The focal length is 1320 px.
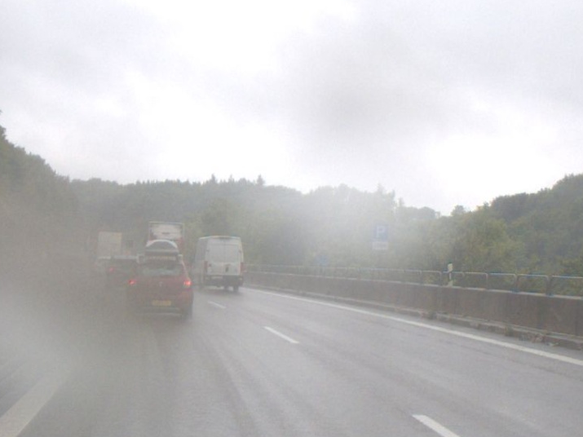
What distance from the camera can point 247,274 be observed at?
63.2 meters

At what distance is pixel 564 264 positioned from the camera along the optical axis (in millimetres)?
43234

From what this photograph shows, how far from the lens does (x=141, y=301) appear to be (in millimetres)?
32400

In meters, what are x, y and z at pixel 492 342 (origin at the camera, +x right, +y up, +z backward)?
(4.01, -2.35, -26.39)

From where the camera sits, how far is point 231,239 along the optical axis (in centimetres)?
6309

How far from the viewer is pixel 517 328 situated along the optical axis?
28.4 m

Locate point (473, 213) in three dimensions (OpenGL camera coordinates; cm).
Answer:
(925, 22, -6767)

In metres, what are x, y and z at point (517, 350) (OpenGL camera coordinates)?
(4.00, -2.24, -23.52)

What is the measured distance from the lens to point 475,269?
2288 inches

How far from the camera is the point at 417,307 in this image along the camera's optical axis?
40.5 meters

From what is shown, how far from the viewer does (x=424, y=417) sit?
43.8 feet

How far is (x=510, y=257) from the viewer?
57713 mm
